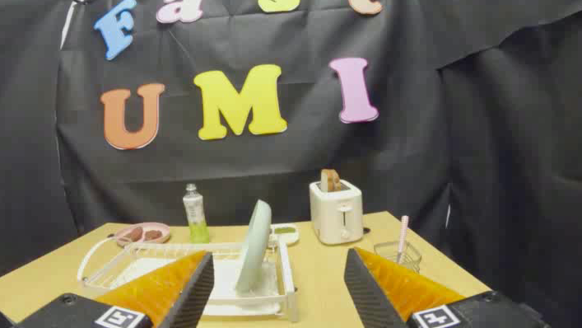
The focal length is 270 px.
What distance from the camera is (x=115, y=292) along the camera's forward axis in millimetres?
83

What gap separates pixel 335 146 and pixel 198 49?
2.478ft

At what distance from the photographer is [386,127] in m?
1.092

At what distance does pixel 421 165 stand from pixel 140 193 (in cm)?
123.5

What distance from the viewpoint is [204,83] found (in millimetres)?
1008

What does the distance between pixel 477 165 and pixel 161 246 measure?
3.700 ft

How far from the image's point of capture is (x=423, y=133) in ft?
3.526

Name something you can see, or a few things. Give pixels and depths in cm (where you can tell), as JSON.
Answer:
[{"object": "small clear basket", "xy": [389, 252]}, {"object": "dish rack", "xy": [287, 275], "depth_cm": 41.2}, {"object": "plate", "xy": [253, 246]}, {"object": "green bottle", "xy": [195, 215], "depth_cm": 77.0}, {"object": "pink dish", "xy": [143, 232], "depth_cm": 82.3}, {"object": "toaster", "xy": [336, 212], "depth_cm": 71.1}]

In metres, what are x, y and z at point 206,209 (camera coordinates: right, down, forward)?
(-0.346, 0.219, 1.040)

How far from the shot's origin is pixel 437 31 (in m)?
0.931

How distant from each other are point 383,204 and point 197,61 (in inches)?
42.11

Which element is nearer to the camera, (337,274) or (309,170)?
(337,274)

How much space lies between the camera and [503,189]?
27.52 inches

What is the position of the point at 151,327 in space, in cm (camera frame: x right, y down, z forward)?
(-5.0, 7.0, 6.7)

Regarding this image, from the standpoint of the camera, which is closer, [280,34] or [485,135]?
[485,135]

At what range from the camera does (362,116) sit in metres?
1.070

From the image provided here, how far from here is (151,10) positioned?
0.936 m

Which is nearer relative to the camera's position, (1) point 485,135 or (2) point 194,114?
(1) point 485,135
